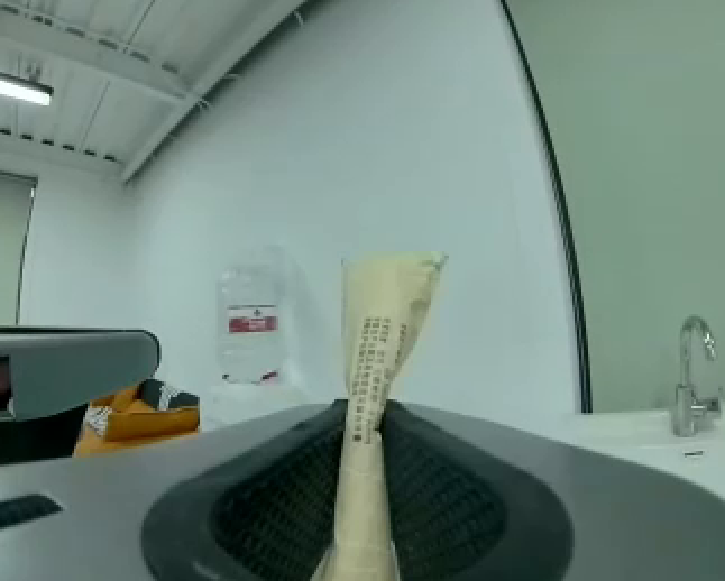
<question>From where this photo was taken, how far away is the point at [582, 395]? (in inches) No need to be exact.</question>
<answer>32 in</answer>
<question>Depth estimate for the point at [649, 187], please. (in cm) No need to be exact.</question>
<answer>76 cm</answer>
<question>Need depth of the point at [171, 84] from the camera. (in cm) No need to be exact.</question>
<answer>206 cm</answer>
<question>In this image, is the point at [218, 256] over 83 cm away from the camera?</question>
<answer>yes</answer>
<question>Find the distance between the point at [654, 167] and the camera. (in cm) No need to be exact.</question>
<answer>75 cm</answer>
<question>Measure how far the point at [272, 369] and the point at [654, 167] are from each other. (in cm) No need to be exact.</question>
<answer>150 cm</answer>
